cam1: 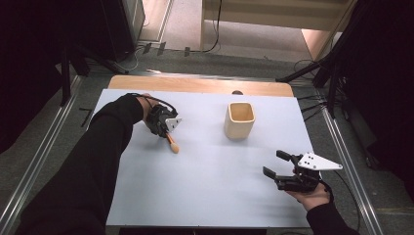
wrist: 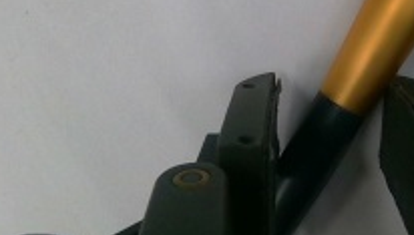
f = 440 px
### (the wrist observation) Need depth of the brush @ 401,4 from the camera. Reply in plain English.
Maybe 84 mm.

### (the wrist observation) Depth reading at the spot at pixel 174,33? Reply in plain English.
Its depth is about 112 mm.

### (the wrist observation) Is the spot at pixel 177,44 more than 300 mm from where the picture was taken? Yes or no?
No

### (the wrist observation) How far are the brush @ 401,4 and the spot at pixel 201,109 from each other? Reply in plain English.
My estimate is 56 mm.

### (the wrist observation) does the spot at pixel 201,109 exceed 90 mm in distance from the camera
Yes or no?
Yes

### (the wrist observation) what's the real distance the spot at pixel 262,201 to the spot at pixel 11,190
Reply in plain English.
Straight line: 95 mm.

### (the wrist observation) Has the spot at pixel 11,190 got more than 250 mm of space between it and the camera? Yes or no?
No

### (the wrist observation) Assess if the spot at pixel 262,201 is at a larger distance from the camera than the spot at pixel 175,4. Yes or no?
No

